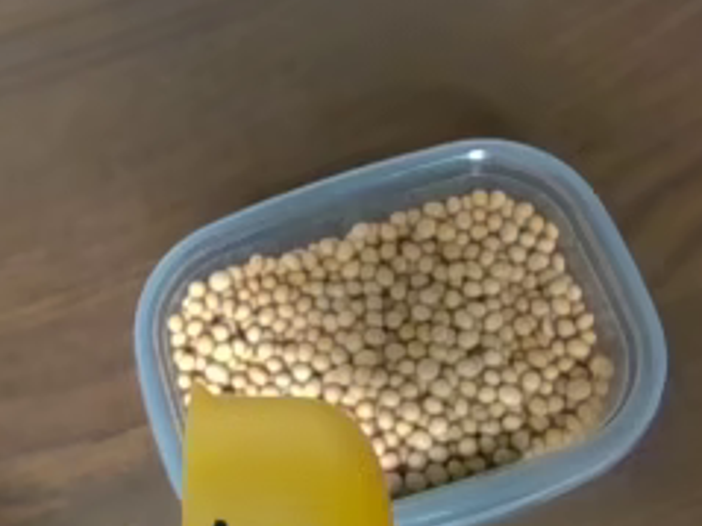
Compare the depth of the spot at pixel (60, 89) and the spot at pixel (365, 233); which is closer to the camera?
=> spot at pixel (365, 233)
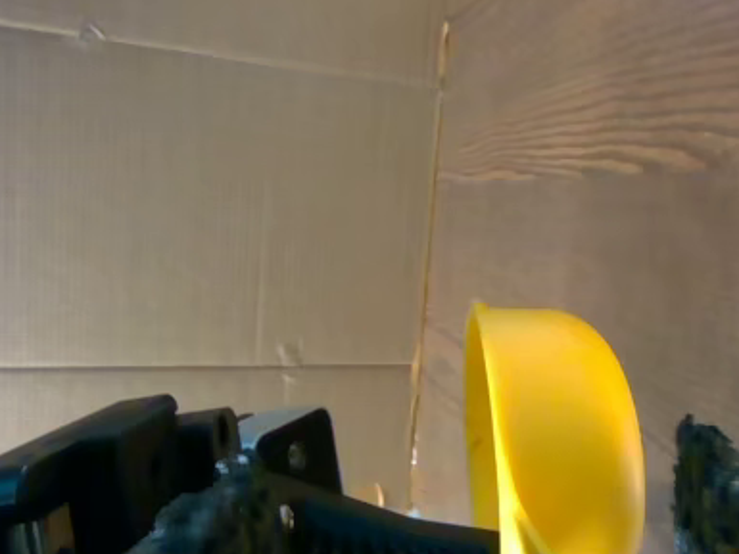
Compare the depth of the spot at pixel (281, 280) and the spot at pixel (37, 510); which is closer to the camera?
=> spot at pixel (37, 510)
